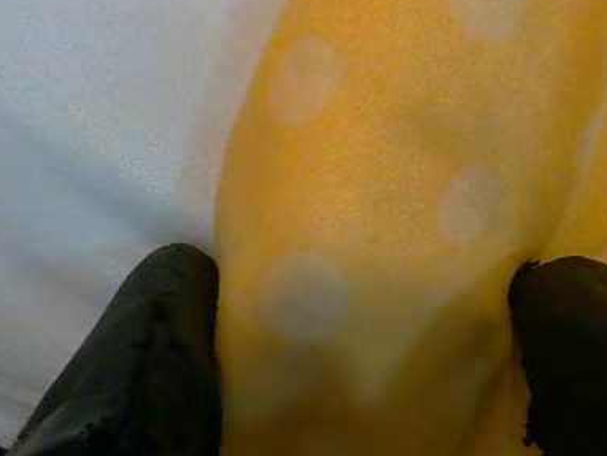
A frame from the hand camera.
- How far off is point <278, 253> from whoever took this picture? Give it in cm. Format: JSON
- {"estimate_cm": 8.4}
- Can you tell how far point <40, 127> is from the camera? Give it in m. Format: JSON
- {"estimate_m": 0.097}
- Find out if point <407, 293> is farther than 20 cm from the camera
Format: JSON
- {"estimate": false}
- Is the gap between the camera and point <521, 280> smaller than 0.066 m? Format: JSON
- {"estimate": false}
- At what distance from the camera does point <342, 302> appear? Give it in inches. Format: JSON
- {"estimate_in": 3.3}
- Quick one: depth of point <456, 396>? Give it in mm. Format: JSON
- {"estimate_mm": 91}
